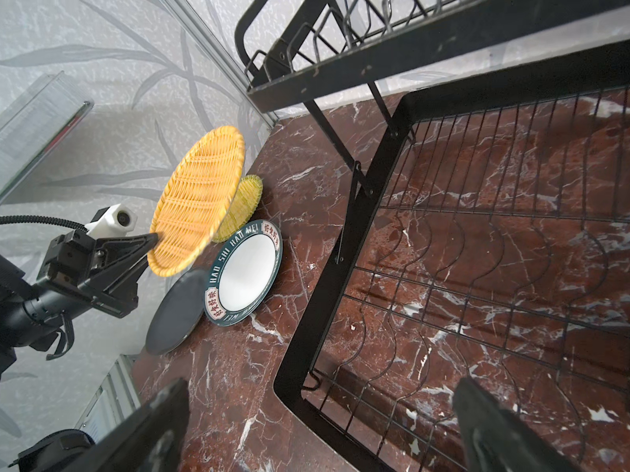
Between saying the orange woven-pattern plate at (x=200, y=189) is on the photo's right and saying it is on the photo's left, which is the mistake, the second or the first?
the first

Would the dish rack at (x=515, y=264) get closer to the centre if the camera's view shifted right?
yes

